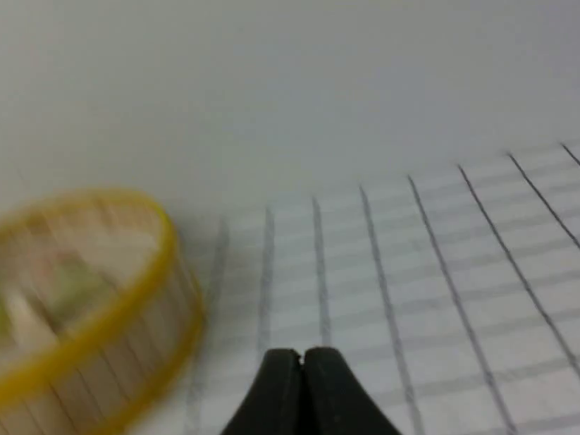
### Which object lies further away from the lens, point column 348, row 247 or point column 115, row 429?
point column 348, row 247

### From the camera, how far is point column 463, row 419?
13.6 in

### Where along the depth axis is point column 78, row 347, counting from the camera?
15.9 in

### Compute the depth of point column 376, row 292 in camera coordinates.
18.5 in

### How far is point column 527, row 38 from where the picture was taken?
21.6 in

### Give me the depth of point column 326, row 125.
23.4 in

